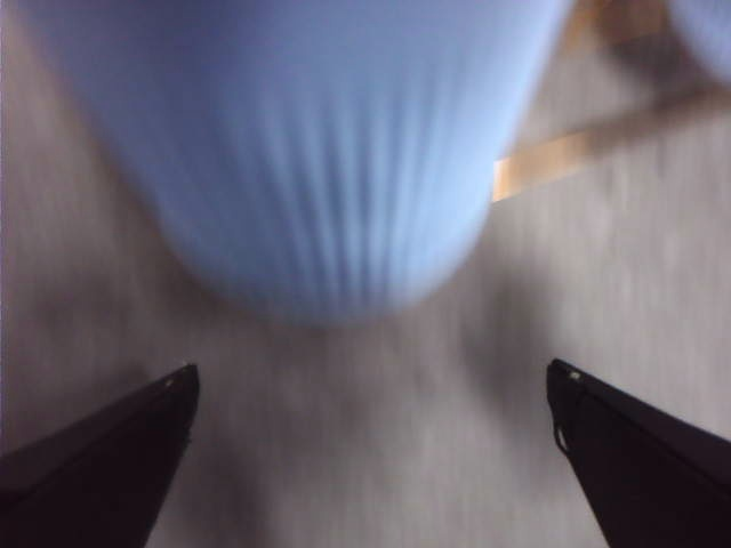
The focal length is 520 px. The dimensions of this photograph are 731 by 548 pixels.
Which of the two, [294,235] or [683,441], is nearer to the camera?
[683,441]

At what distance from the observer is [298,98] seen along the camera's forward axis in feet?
0.351

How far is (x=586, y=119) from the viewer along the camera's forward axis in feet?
0.650

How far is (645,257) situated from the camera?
0.612ft

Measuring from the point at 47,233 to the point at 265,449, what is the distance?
0.096m

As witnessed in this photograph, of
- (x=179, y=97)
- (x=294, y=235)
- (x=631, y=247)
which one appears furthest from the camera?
(x=631, y=247)

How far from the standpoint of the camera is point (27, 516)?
68 mm

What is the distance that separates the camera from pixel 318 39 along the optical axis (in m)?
0.105

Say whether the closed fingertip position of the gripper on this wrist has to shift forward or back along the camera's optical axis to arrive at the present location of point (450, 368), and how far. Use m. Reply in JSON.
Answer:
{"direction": "forward", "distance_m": 0.036}

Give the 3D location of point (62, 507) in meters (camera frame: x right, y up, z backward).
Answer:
(-0.045, -0.033, -0.074)

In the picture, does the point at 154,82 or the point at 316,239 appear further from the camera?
the point at 316,239

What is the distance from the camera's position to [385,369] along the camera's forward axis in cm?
16.5

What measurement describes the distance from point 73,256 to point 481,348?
133 mm

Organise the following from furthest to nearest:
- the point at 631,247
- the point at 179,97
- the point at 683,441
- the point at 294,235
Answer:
the point at 631,247, the point at 294,235, the point at 179,97, the point at 683,441

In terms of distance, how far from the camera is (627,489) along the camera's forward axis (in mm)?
56

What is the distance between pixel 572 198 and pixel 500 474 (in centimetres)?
10.0

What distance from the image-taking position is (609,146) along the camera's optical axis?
196 millimetres

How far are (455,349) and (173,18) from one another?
12.1 centimetres

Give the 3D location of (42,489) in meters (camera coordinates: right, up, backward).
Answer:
(-0.045, -0.029, -0.070)

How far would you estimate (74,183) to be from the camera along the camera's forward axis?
0.168 metres

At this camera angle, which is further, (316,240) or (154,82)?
(316,240)

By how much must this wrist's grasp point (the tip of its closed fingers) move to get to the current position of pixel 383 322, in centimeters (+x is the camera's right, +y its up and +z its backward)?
(0.3, 1.1, -3.7)

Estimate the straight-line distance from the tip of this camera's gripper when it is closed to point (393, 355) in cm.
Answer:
3.5

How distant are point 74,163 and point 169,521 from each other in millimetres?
153

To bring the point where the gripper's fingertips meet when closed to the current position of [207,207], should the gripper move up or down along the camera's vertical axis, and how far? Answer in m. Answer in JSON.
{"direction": "up", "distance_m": 0.044}

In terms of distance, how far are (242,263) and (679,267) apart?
152 mm

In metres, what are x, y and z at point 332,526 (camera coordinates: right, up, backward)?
(-0.006, -0.038, -0.079)
